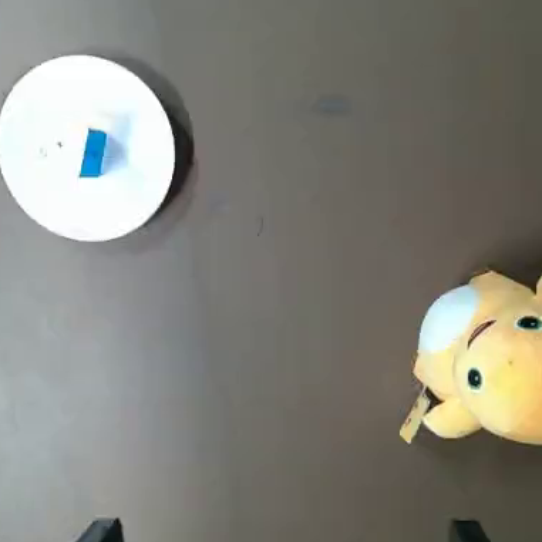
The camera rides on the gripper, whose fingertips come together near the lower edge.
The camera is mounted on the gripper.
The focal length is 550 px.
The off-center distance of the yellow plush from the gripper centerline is 5.7 inches to the right.
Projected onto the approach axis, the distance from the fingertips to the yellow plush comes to 10.2 inches.
